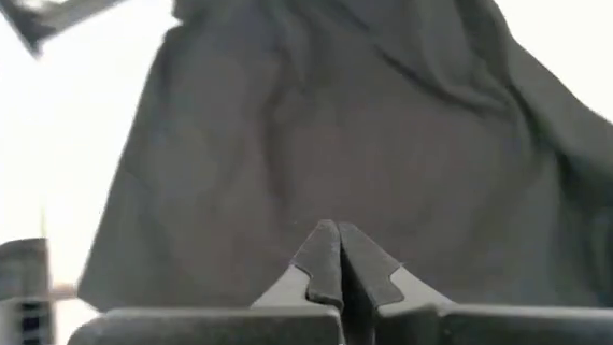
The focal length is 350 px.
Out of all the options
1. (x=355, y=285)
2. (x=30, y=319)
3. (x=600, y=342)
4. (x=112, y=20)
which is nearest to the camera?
(x=600, y=342)

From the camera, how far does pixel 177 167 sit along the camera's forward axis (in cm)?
33.7

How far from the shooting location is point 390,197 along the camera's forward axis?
0.928ft

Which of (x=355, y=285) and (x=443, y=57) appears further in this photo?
(x=443, y=57)

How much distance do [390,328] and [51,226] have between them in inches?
16.39

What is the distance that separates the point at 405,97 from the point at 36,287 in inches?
15.21

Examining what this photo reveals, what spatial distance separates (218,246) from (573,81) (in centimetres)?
34.5

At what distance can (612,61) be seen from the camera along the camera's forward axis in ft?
1.035

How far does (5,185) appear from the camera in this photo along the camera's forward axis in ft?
1.309

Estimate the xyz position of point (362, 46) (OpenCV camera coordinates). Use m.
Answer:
(0.055, -0.123, 0.344)

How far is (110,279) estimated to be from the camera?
11.75 inches

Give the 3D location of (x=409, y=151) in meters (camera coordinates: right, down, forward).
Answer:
(0.086, -0.018, 0.297)

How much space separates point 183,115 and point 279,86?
0.105 meters

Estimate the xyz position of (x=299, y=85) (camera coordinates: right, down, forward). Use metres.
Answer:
(-0.007, -0.085, 0.344)

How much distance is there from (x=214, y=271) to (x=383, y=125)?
0.632ft

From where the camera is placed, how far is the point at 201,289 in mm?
282

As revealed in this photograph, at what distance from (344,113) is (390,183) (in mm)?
80

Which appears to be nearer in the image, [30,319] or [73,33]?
[30,319]

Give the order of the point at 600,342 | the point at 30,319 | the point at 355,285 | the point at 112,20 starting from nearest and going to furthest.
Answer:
the point at 600,342, the point at 355,285, the point at 30,319, the point at 112,20

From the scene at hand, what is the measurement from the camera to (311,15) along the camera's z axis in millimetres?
367

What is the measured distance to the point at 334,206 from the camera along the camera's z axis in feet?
0.948

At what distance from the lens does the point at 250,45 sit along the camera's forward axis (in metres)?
0.374
